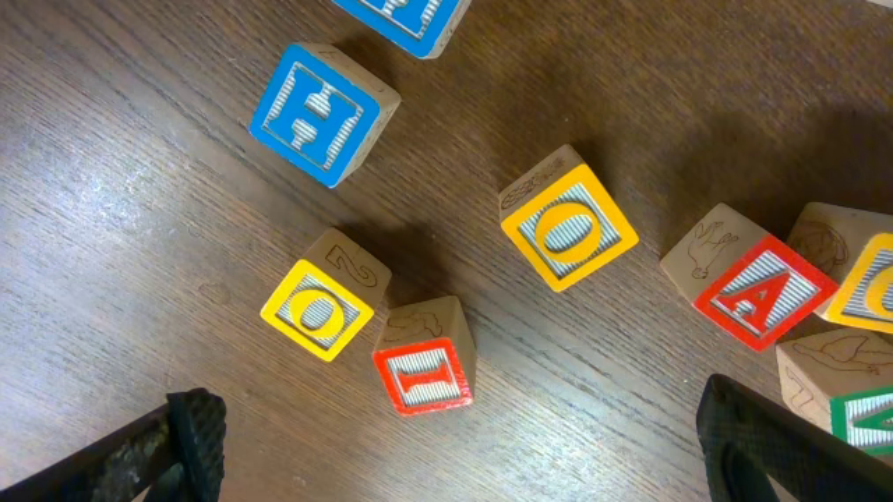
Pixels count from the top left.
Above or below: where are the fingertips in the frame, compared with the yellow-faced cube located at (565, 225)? below
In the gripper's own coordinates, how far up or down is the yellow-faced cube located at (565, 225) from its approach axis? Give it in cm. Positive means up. 2.1
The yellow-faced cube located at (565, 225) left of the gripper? nope
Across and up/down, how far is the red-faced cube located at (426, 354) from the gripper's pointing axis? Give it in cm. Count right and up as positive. -0.7, -2.8
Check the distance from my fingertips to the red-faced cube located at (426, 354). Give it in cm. 6.1
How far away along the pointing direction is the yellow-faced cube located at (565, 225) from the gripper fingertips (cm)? 5.2
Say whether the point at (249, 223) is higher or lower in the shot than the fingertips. higher
